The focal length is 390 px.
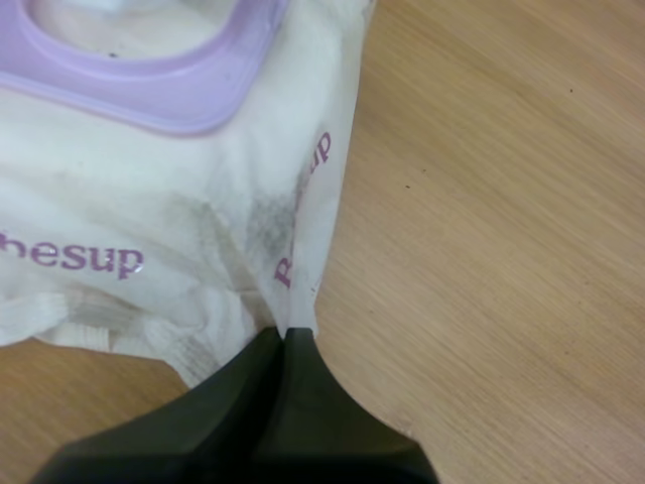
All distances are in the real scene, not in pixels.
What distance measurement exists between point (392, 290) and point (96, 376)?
12.0cm

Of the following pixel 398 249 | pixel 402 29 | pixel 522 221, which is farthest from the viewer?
pixel 402 29

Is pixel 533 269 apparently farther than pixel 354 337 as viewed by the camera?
Yes

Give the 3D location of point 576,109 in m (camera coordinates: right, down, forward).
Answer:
(0.167, -0.089, 0.263)

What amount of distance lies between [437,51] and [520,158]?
0.088 meters

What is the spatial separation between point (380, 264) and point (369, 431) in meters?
0.117

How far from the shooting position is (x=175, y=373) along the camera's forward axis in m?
0.143

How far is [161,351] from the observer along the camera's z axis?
14.1 cm

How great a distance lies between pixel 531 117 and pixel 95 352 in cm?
26.7

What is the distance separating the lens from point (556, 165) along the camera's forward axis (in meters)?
0.233

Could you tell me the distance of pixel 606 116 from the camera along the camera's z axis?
10.53 inches

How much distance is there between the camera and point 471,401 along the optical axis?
0.537ft

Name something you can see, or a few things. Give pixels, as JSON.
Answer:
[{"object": "pack", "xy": [182, 202]}]

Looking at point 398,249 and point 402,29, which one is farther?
point 402,29

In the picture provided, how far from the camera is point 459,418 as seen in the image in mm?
160

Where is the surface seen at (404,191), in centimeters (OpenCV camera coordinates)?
(3.8, -2.5, 19.9)

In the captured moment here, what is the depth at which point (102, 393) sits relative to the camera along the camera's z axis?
137mm

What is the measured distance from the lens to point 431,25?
0.863 ft
